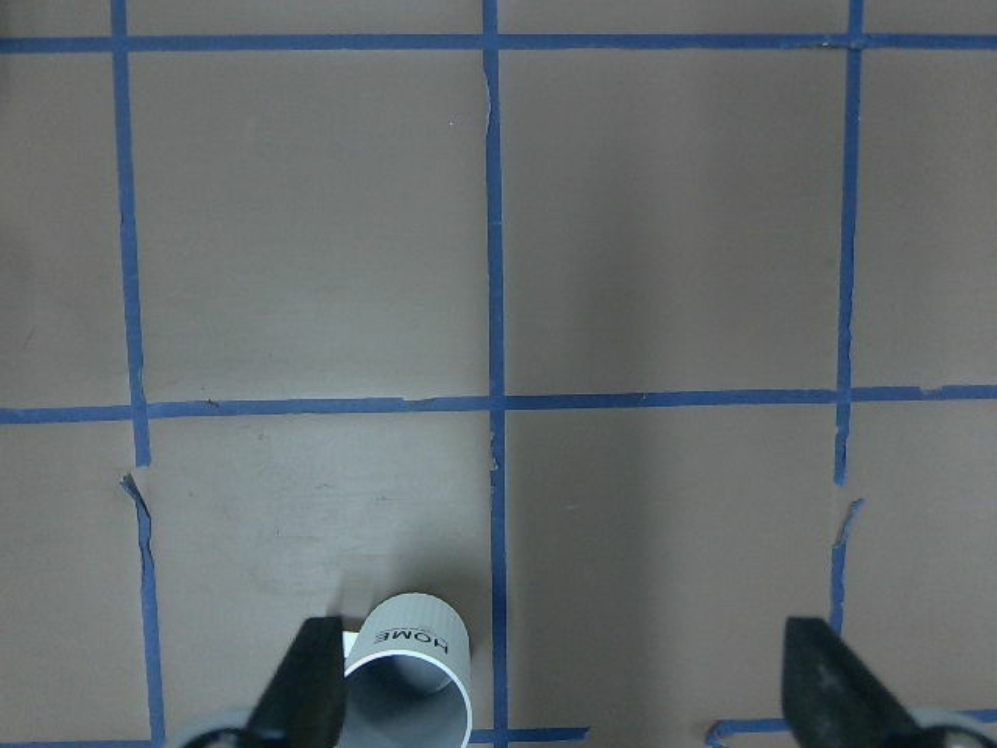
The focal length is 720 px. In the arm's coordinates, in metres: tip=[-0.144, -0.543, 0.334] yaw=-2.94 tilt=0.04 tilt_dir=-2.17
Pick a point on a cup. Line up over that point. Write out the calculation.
Cup: at (433, 653)
Going straight down, the gripper lands at: (506, 424)
Error right in the image ~ -0.047 m
Error up in the image ~ -0.126 m
Image right, in the arm's axes = (cos(yaw), sin(yaw)) = (cos(-2.94), sin(-2.94)) = (-0.980, -0.200)
Image up, in the arm's axes = (-sin(yaw), cos(yaw)) = (0.200, -0.980)
Move = error right * image right + error up * image up = -0.047 * (-0.980, -0.200) + (-0.126) * (0.200, -0.980) = (0.021, 0.133) m
Goal = tip + move = (-0.144, -0.543) + (0.021, 0.133) = (-0.123, -0.410) m
Length of the move = sqrt(0.021**2 + 0.133**2) = 0.135 m
Lined up to begin with (within 0.02 m)? 0.135 >= 0.02, so no
